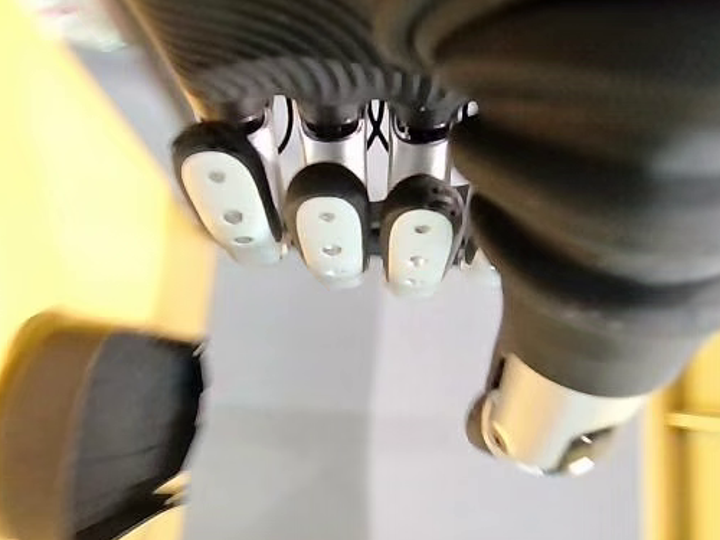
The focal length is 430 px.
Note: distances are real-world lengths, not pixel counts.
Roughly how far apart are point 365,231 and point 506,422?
0.057 meters

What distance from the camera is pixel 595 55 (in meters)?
0.040

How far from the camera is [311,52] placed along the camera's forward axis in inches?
2.63

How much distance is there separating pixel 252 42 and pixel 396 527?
2.880 ft

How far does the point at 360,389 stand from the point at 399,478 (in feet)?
0.604

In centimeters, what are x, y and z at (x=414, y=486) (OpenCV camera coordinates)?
(10.2, 41.2, 78.9)

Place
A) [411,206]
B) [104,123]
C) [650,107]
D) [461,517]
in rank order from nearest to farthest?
[650,107] < [411,206] < [104,123] < [461,517]

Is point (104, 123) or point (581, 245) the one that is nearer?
point (581, 245)

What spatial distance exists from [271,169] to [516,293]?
6.6 cm

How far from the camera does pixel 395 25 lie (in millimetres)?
53

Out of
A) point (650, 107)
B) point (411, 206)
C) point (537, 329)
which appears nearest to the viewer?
point (650, 107)

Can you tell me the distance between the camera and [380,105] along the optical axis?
0.135 metres

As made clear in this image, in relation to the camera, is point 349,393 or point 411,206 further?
point 349,393

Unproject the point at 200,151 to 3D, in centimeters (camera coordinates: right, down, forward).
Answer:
(-3.1, -2.2, 8.8)

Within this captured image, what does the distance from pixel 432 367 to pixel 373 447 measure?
0.623 ft

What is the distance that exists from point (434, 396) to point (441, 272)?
2.507 ft

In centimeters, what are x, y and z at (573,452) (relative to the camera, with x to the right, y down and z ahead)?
(4.4, 3.7, 8.3)

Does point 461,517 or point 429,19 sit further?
point 461,517

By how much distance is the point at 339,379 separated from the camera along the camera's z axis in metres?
0.821

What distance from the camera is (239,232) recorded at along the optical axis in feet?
0.364

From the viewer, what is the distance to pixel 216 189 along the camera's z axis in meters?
0.098

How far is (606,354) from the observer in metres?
0.062

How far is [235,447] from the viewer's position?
780 mm
